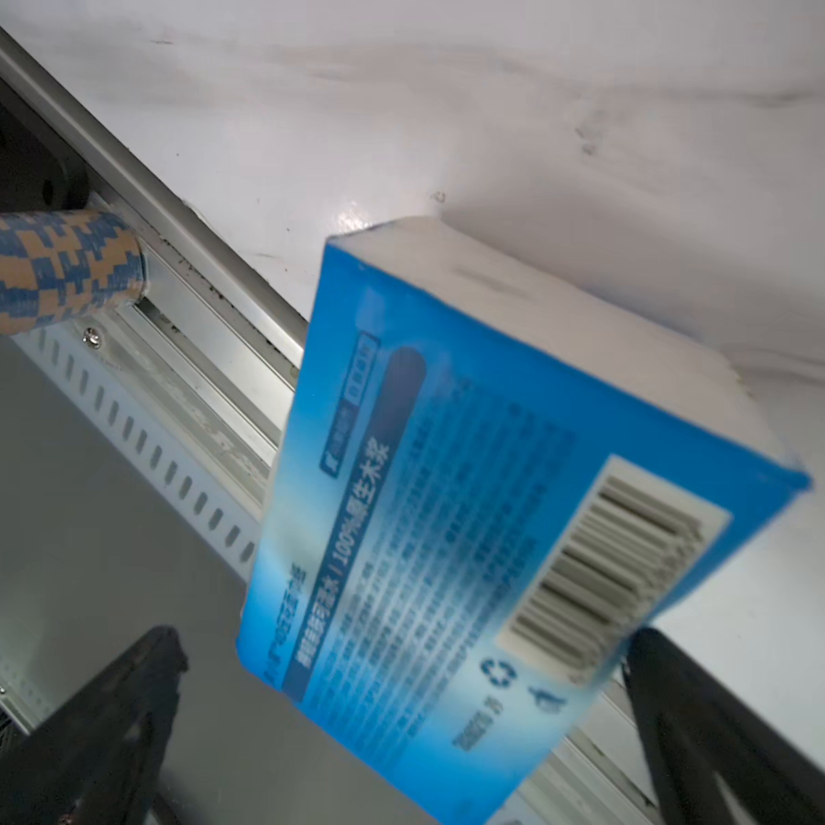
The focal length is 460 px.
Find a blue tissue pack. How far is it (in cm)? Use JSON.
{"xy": [470, 501], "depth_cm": 9.1}
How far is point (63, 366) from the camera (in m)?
0.24
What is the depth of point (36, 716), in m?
0.43
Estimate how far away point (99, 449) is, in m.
0.25
